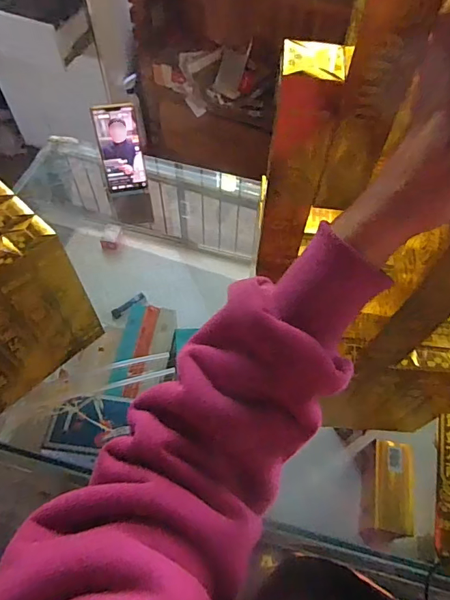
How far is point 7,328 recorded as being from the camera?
51.4 centimetres

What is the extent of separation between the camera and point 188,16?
1518 mm

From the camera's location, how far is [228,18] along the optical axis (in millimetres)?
1576

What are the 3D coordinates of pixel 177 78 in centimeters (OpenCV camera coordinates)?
(-16.9, -80.1, 155.6)

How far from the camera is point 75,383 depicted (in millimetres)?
808

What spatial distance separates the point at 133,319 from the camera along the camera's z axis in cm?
83.4

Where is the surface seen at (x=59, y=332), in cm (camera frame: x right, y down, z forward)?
(-21.6, 4.2, 58.0)

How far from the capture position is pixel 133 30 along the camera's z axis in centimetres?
147.1

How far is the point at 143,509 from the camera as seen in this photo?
24.7 cm

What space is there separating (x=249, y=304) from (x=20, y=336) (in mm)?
374

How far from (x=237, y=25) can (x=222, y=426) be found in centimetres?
174.1

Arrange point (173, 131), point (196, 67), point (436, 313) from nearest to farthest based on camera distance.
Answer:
point (436, 313), point (196, 67), point (173, 131)

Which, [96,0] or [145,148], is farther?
[145,148]

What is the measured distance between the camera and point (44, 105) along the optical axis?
150.8cm

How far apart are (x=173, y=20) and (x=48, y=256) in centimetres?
138.1

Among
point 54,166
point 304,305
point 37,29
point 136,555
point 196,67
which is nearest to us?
point 136,555

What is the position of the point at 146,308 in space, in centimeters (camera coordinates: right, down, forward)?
(-15.0, 1.5, 84.5)

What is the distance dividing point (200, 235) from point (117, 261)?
186.5cm

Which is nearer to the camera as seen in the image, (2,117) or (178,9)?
(178,9)

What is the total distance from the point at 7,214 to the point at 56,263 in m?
0.072

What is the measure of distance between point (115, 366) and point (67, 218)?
397mm

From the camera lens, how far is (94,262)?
99.4 centimetres

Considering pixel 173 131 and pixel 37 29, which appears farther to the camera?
pixel 173 131
